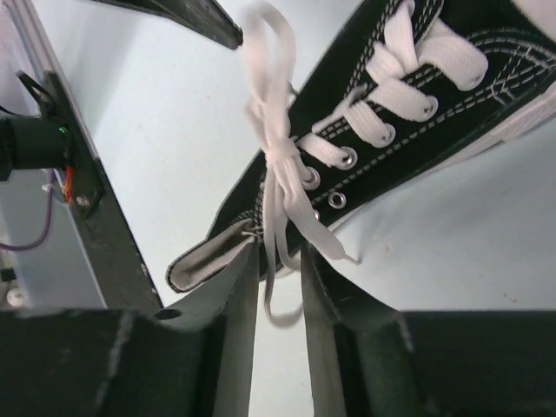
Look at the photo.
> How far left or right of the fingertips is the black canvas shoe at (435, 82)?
5.2 cm right
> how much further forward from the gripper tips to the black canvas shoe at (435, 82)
2.2 cm
